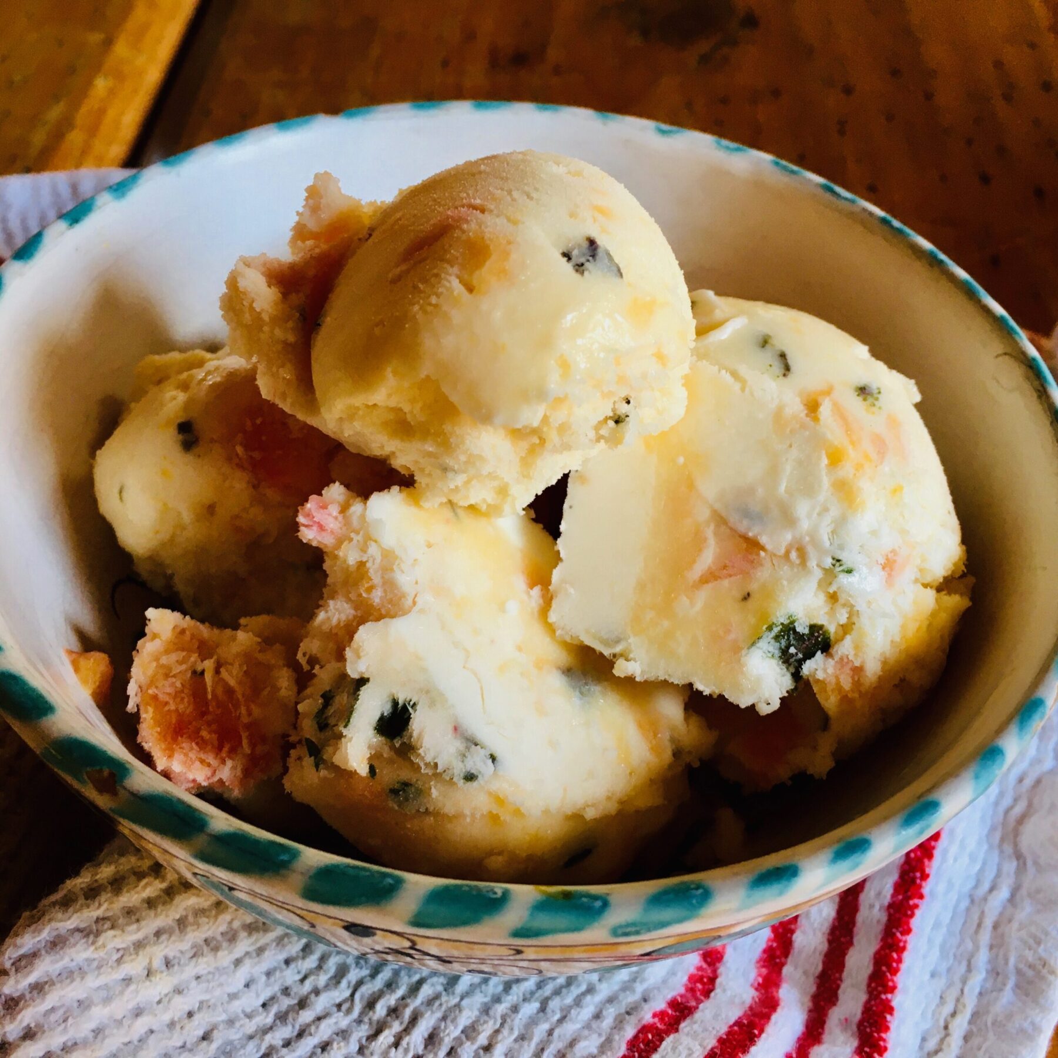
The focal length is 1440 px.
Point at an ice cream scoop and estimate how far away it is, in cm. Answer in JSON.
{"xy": [772, 528], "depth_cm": 18.3}
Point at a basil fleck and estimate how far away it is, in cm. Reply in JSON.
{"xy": [793, 643], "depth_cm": 18.2}
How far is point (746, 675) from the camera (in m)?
0.18
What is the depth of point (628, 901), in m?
0.15
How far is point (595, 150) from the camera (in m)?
0.23
